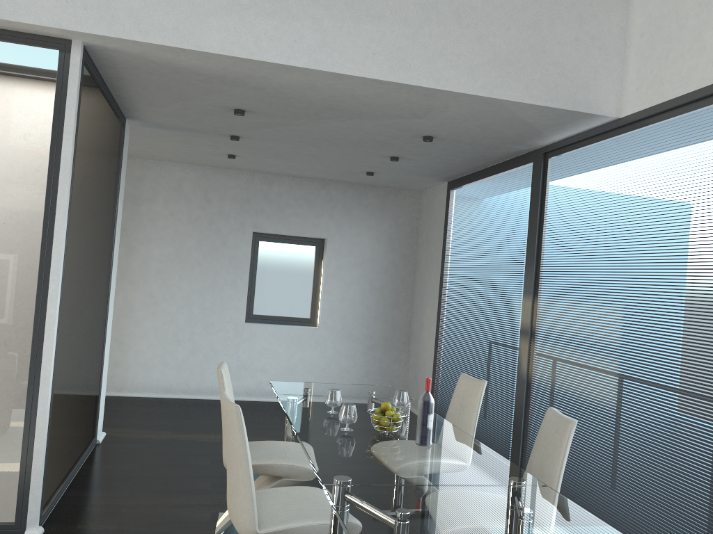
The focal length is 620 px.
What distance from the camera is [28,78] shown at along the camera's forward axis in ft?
10.9

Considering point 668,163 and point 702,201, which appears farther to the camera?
point 668,163

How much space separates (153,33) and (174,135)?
2.37 metres

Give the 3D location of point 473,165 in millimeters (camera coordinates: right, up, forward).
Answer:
(1109, 970, 5869)

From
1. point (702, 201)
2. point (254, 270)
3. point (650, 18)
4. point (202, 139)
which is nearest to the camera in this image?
point (702, 201)

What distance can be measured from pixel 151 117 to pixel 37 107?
1704 millimetres

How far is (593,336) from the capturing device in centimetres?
406

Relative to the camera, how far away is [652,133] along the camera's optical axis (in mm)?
3720

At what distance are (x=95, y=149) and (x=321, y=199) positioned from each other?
368cm

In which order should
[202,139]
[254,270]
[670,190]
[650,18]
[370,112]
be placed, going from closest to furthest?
[670,190], [650,18], [370,112], [202,139], [254,270]

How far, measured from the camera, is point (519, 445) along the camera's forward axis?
488 centimetres

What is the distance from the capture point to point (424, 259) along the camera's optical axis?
7447mm

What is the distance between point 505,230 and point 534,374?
53.3 inches

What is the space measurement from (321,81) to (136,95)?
1.51 meters

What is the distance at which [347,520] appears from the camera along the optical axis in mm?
1992

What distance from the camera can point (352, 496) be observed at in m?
2.21

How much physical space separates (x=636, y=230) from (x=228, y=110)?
116 inches

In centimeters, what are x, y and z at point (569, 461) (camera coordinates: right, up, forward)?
(145, -132, 420)

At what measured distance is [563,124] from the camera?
4.23 metres

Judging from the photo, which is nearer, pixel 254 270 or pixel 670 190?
pixel 670 190

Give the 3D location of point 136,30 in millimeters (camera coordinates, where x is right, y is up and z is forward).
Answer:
(-1183, 1273, 3314)

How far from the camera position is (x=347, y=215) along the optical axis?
7.57 m

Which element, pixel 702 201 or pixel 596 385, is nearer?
pixel 702 201
